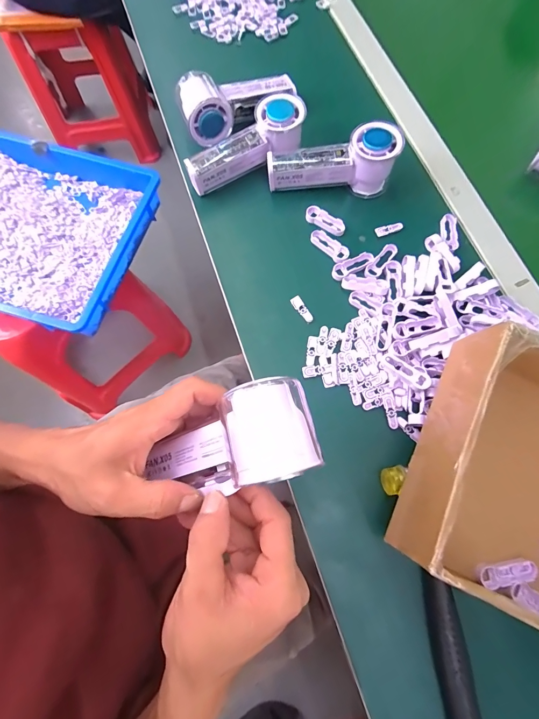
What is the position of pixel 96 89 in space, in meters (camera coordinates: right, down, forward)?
(-0.664, -1.038, 1.298)

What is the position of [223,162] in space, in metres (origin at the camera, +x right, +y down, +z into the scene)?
(-0.054, -0.230, 0.394)

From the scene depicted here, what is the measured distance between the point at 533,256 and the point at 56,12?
1.483 metres

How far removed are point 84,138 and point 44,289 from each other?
2.700ft

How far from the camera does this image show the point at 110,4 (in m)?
0.868

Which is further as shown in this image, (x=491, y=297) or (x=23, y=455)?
(x=491, y=297)

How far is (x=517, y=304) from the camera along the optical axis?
36.6cm

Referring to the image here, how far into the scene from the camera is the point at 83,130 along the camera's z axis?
3.715ft

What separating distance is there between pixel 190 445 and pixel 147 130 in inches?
52.28

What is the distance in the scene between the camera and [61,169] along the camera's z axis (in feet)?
2.353

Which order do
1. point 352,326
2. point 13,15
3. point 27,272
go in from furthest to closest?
point 13,15 > point 27,272 > point 352,326

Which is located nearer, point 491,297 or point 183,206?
point 491,297

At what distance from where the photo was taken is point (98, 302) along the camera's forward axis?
1.956 feet

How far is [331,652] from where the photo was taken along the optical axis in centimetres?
84.5

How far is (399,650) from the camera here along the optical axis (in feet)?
0.944

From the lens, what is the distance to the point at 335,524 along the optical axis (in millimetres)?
310

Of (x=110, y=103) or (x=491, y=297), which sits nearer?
(x=491, y=297)

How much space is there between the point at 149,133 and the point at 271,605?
1.438 metres

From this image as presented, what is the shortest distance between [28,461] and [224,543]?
153mm

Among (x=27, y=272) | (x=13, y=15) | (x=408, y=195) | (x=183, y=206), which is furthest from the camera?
(x=183, y=206)

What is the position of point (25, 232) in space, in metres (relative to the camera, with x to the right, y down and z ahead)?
(-0.489, -0.254, 0.676)

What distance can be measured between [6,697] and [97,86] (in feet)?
5.647

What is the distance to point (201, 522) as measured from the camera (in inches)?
8.63
